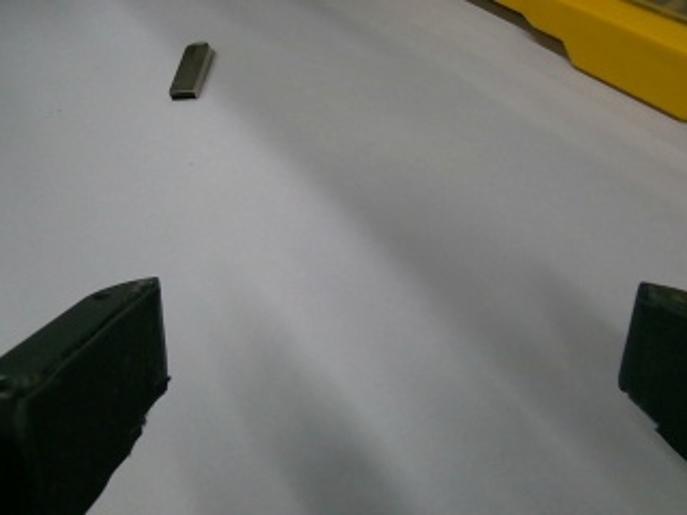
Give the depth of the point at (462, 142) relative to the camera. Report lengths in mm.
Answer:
177mm from the camera.
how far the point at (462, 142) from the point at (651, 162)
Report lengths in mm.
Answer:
Roughly 66mm.
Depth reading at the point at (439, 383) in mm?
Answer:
Somewhere near 129mm.
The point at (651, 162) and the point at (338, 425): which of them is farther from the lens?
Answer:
the point at (651, 162)
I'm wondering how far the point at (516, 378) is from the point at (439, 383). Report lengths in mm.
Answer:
Around 21mm, point to point.
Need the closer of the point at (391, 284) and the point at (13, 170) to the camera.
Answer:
the point at (391, 284)
